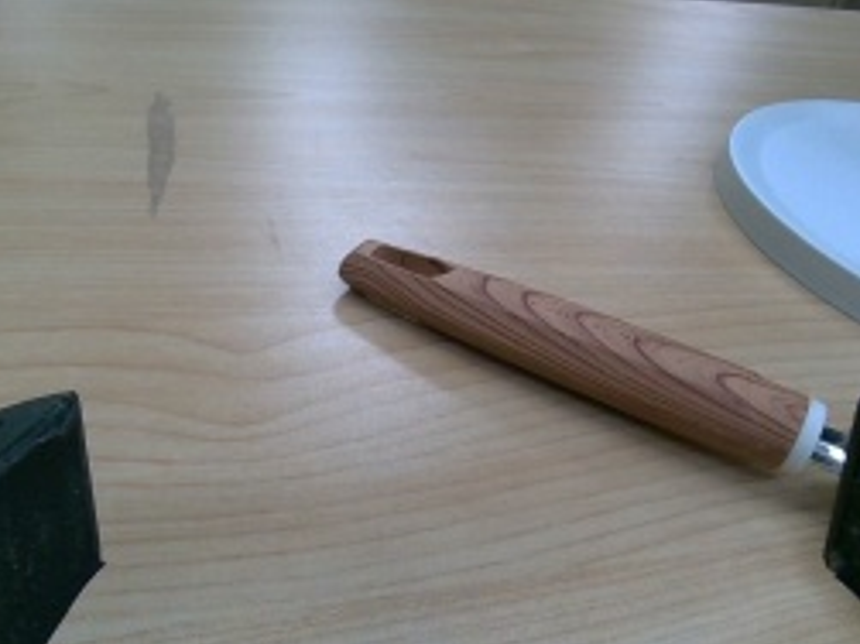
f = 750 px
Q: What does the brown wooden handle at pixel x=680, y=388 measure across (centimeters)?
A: About 1.9 cm.
